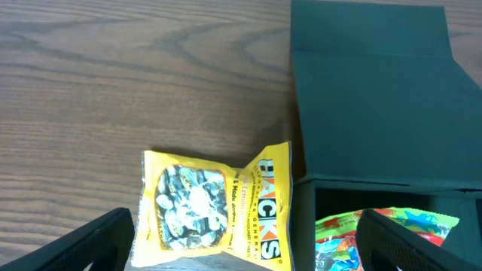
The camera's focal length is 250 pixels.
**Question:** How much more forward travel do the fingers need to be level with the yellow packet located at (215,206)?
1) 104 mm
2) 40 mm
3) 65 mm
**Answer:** 1

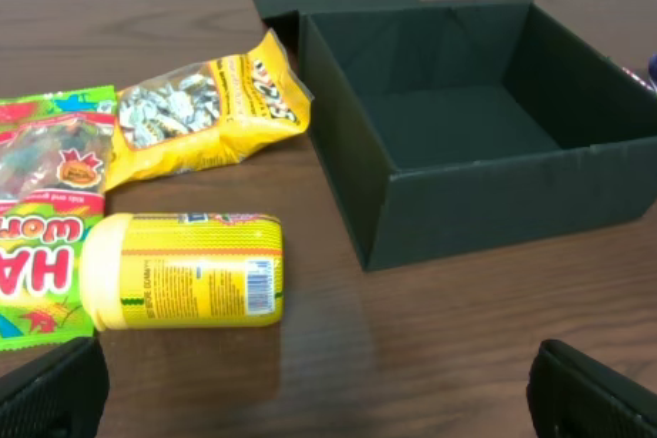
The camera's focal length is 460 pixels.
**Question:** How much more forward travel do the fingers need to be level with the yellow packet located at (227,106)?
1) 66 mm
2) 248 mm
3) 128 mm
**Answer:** 2

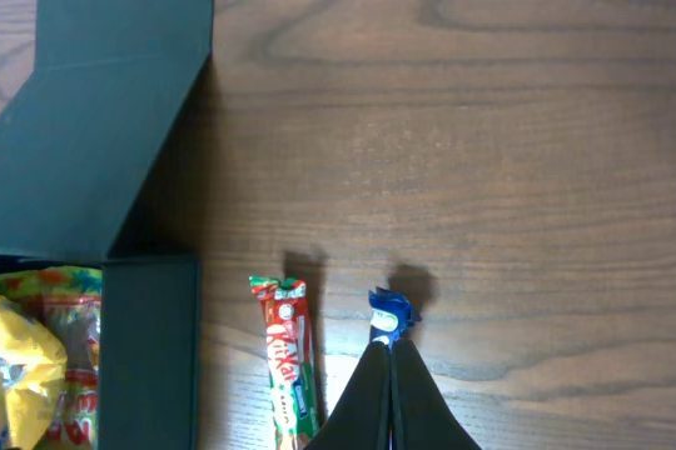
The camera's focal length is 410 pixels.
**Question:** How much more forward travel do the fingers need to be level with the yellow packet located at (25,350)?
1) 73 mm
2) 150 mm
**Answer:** 2

